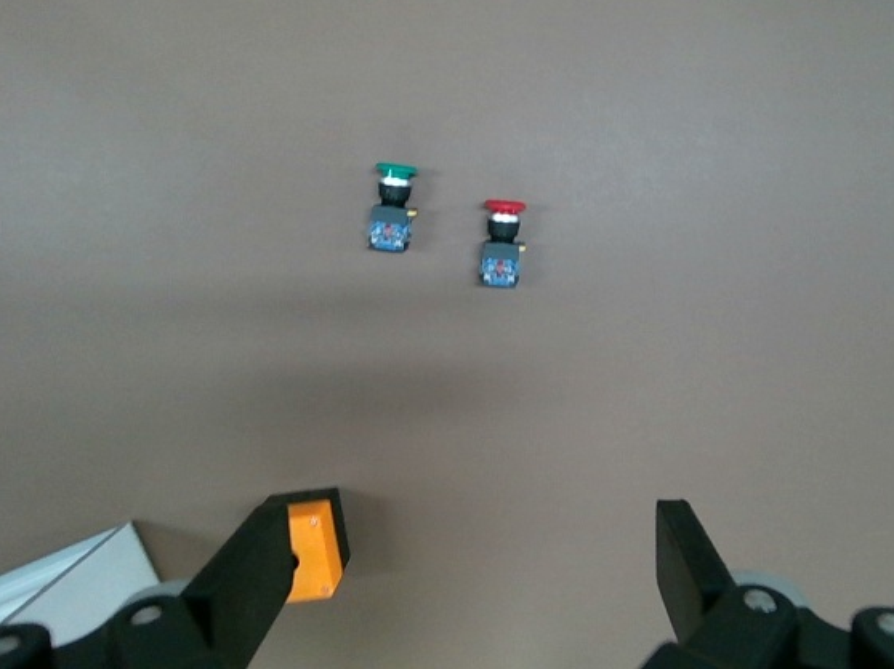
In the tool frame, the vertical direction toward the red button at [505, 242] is up.
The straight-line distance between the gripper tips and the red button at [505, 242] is 41.9 centimetres.
